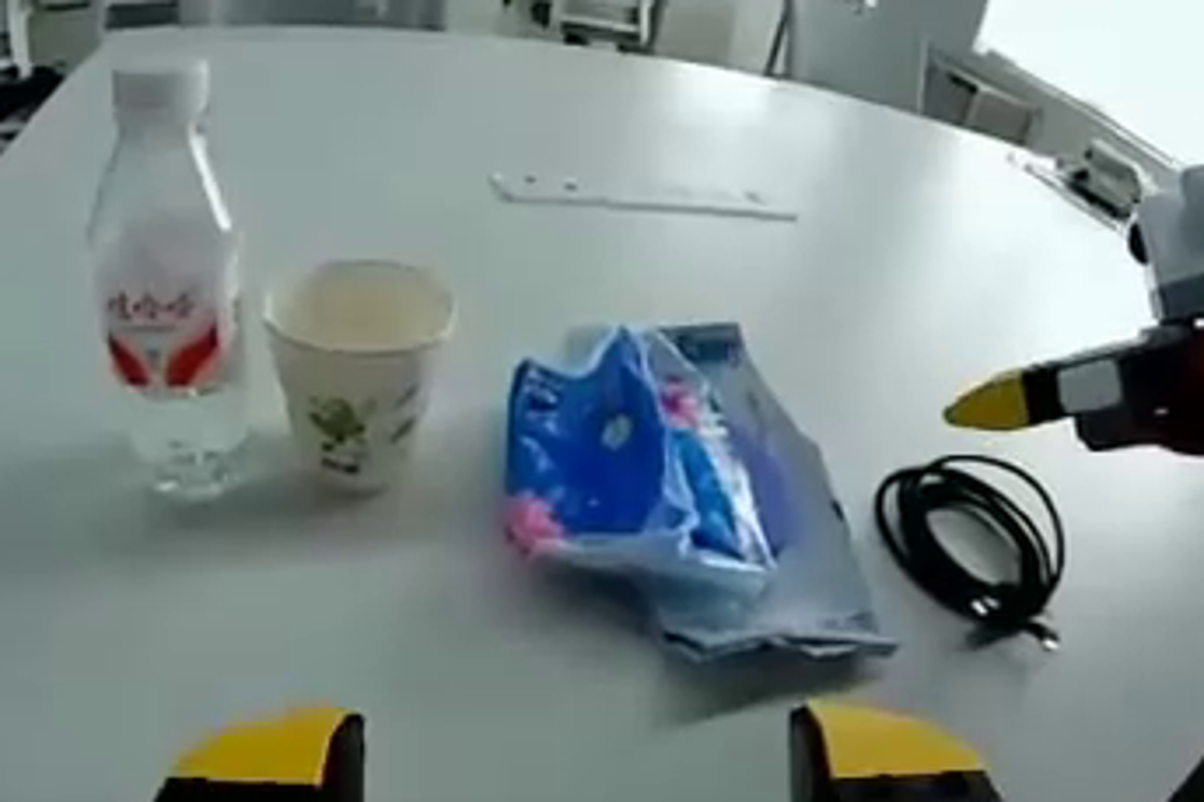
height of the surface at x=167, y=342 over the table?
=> 84 millimeters
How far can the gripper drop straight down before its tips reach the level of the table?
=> 120 millimeters
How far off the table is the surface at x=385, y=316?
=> 60 millimeters
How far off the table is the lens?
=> 235 millimeters
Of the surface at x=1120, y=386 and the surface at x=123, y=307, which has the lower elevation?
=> the surface at x=123, y=307
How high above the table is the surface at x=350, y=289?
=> 70 millimeters
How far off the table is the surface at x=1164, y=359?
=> 148 millimeters
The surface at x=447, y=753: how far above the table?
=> 0 millimeters
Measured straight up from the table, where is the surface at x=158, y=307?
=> 98 millimeters
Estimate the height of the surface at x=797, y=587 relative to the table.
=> 0 millimeters
